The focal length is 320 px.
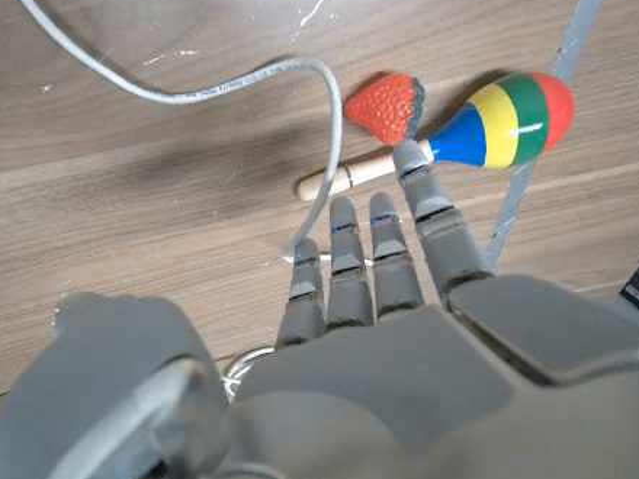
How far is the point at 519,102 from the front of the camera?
0.761 feet

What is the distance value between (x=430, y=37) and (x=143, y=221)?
249mm

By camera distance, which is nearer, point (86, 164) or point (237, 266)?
point (86, 164)

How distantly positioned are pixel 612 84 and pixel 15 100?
1.452 ft

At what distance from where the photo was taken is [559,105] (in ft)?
0.768

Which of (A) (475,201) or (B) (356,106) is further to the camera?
(A) (475,201)

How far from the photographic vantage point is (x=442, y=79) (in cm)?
25.7

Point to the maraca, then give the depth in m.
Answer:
[495,122], 0.235 m

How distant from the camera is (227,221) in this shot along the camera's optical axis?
0.274 m

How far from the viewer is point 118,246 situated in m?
0.258

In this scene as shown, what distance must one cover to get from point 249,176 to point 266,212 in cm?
3.6

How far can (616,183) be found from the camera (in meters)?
0.372

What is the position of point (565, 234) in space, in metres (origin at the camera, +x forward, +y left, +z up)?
(0.401, -0.264, 0.004)

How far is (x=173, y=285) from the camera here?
29.8 cm

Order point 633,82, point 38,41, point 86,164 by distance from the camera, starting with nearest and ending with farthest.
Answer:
point 38,41 → point 86,164 → point 633,82

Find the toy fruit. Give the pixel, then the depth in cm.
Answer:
(382,106), 22.3 cm

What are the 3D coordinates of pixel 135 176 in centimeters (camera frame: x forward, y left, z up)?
(23.0, 14.1, 4.5)

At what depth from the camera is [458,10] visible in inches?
9.18

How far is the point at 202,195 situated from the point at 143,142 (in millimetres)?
57
